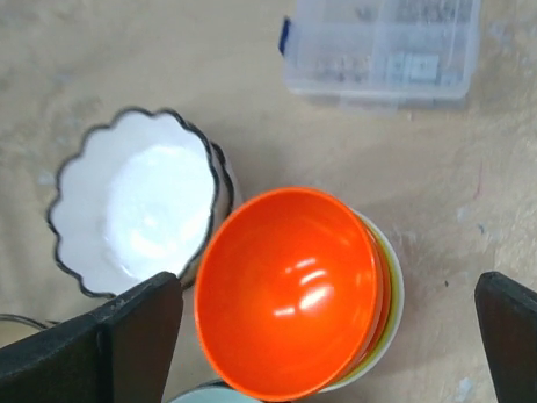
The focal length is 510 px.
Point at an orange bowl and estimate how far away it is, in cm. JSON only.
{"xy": [289, 286], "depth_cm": 30.0}
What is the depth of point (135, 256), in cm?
38.5
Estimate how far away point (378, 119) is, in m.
0.384
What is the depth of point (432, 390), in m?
0.332
